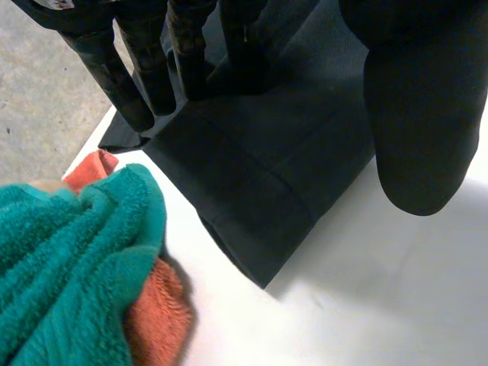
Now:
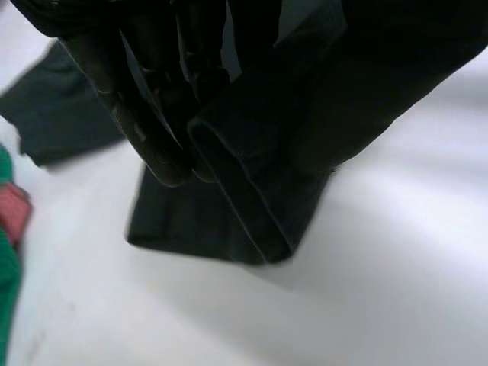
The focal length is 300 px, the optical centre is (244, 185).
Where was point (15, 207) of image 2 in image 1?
[165, 317]
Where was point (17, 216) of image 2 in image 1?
[166, 340]
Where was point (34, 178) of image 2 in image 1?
[199, 250]
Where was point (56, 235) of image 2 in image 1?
out of view
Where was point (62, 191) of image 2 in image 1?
[263, 302]
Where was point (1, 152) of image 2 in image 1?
[151, 191]
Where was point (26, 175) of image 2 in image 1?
[184, 239]
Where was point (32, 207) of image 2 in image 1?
[193, 317]
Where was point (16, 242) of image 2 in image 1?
out of view
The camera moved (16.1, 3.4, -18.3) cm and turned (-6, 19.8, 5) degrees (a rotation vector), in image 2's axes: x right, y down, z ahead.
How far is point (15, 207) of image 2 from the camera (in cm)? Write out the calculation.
In image 1: (165, 317)
Lens distortion: small
With the camera's turn undone = (165, 317) rotated by (6, -19.8, -5) degrees = (57, 310)
Shift in y = 310 - 207 = 103 px
Pixels from centre = 310 - 185 = 125 px
Depth = (focal length * move down - pixels from centre * move ahead) / shift = (300 * 3.4 - 125 * (-18.3)) / 103 = (1020 - (-2287.5)) / 103 = 3307.5 / 103 = 32.1 cm
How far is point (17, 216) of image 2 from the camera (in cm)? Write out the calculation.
In image 1: (166, 340)
Lens distortion: small
With the camera's turn undone = (166, 340) rotated by (6, -19.8, -5) degrees = (62, 334)
Shift in y = 334 - 216 = 118 px
Pixels from centre = 334 - 185 = 149 px
Depth = (focal length * move down - pixels from centre * move ahead) / shift = (300 * 3.4 - 149 * (-18.3)) / 118 = (1020 - (-2726.7)) / 118 = 3746.7 / 118 = 31.8 cm
